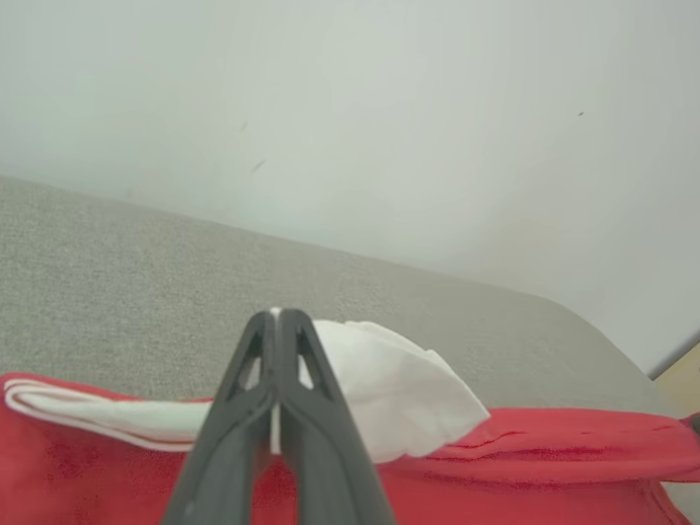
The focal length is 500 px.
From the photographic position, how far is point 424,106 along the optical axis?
0.602 meters

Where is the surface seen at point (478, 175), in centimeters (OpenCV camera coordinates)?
(16.7, -11.2, 69.9)

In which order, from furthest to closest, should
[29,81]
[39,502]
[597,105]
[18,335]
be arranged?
[597,105] → [29,81] → [18,335] → [39,502]

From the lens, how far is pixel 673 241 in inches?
39.25

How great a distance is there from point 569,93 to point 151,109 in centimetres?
51.2

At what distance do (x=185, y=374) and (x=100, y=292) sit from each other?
0.067m

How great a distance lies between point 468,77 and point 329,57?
176 millimetres

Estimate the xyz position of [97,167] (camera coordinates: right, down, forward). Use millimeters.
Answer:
(-251, -97, 472)

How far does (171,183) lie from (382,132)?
247 millimetres

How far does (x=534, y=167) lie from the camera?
0.733 metres

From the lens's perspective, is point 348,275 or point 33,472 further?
point 348,275

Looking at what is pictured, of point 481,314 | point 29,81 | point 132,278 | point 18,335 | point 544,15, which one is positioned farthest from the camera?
point 544,15

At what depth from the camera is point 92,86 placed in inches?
17.02

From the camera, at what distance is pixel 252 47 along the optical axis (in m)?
0.478

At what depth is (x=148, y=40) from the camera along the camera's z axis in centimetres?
43.4

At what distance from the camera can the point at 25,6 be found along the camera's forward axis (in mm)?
378

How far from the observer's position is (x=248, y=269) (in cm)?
35.1

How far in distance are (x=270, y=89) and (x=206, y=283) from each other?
0.912 ft

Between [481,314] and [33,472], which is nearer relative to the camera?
[33,472]

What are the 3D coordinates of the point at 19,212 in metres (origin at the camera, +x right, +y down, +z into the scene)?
(-0.198, -0.032, 0.274)

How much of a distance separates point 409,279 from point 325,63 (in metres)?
0.234

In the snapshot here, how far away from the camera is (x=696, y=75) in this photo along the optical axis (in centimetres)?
75.8

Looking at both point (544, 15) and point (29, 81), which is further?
point (544, 15)
